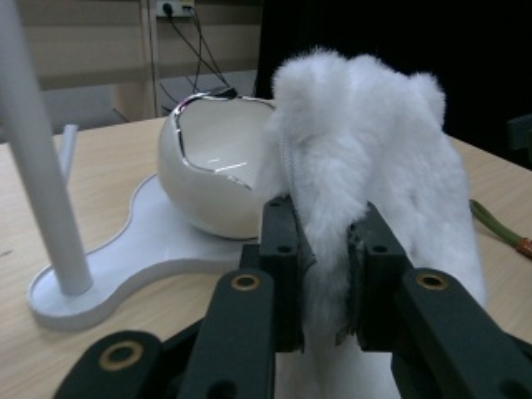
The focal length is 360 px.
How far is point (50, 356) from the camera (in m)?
0.22
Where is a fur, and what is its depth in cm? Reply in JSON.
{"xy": [359, 148], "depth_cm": 11.4}
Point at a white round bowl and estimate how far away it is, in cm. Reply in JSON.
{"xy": [213, 127], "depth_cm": 32.4}
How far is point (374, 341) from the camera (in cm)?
8.3
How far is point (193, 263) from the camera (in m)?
0.28
